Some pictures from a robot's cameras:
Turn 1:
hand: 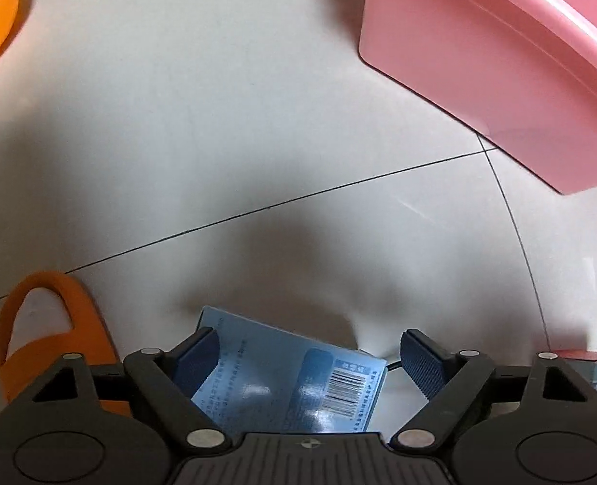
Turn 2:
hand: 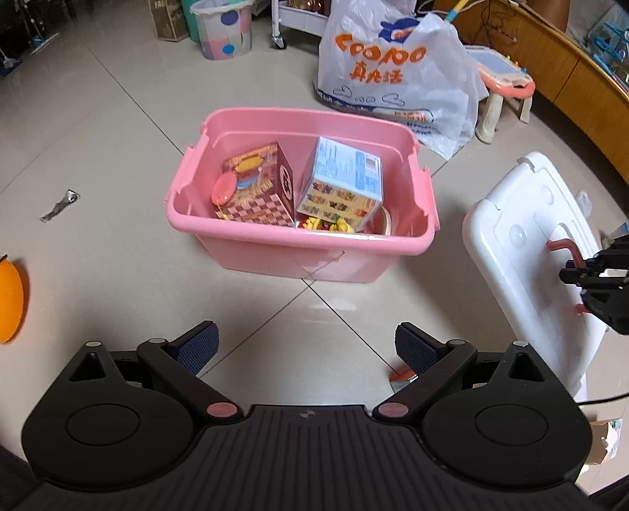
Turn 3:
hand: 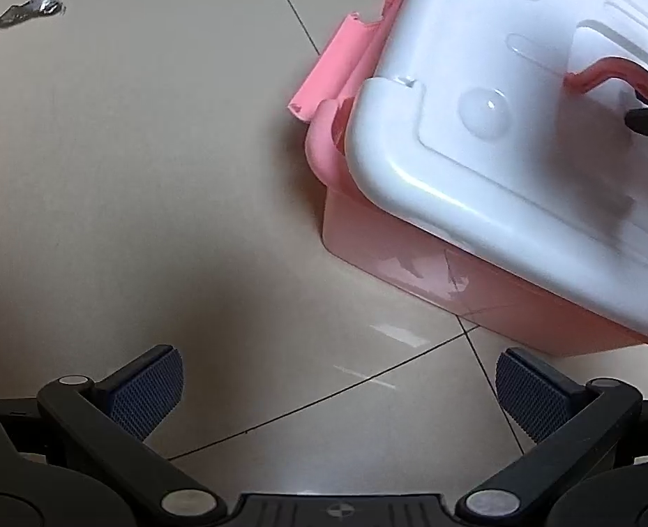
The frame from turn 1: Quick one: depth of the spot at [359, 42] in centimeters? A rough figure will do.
Roughly 28 cm.

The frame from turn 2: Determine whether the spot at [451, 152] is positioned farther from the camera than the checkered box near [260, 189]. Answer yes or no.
Yes

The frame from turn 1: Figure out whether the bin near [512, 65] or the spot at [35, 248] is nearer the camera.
It's the bin near [512, 65].

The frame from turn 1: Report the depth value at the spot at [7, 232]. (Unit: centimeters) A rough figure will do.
It's about 24 cm away.

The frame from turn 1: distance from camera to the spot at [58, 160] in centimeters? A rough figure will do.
I'd say 25 cm.

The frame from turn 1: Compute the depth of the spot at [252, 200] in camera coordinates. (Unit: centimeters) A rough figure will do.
Roughly 25 cm from the viewpoint.

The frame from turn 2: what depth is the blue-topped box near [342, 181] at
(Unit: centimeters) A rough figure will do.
Roughly 34 cm from the viewpoint.

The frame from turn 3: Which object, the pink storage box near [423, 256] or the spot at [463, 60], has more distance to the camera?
The farther one is the pink storage box near [423, 256].

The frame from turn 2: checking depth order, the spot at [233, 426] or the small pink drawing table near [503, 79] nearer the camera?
That would be the spot at [233, 426].

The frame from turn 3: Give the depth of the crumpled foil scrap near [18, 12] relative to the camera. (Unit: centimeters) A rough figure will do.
I'd estimate 44 cm.

